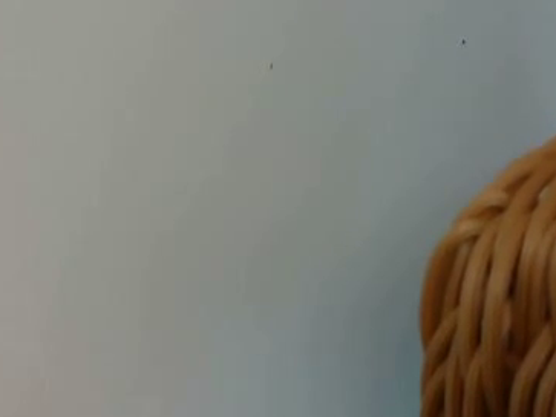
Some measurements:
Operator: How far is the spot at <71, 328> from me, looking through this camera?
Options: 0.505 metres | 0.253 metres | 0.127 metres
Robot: 0.253 metres
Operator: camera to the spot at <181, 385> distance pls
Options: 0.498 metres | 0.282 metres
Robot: 0.282 metres
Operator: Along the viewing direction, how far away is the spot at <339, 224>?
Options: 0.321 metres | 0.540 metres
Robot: 0.321 metres
